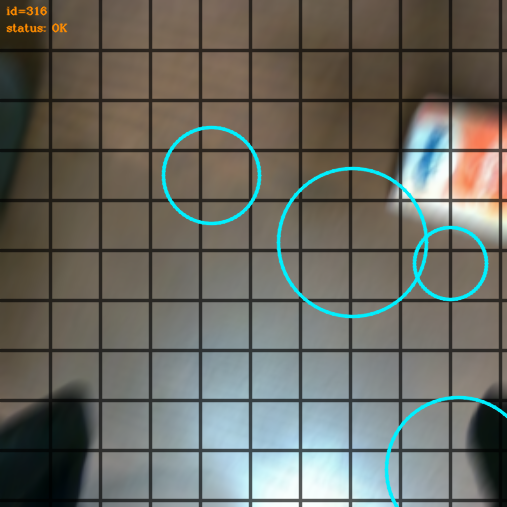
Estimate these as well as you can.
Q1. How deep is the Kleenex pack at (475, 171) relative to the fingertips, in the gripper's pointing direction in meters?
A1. About 0.155 m.

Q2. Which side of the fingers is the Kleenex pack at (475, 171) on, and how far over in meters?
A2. Right by 0.100 m.

